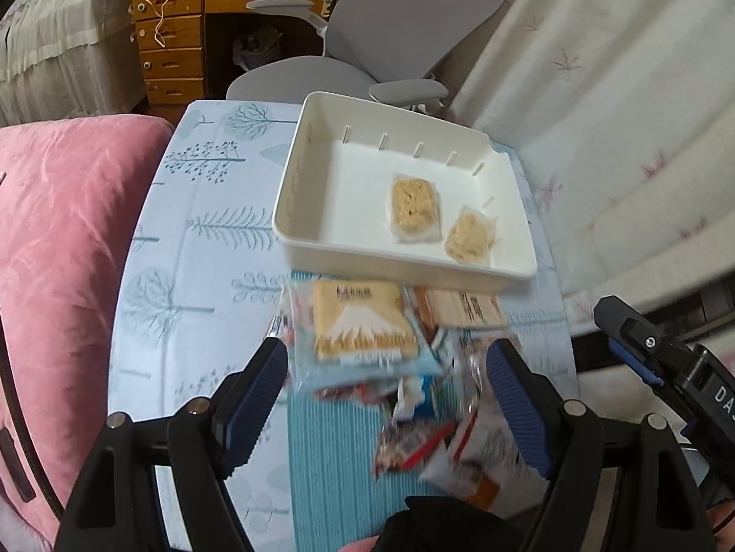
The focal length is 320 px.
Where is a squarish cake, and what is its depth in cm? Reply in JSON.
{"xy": [417, 209], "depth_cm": 41.9}
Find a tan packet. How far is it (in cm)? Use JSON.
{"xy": [464, 309], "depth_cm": 38.5}
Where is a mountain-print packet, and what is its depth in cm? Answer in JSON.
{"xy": [360, 323], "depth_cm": 31.4}
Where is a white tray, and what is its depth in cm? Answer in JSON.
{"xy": [303, 200], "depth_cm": 40.5}
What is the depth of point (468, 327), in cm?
37.0
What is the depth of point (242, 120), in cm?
44.4
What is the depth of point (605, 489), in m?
0.295
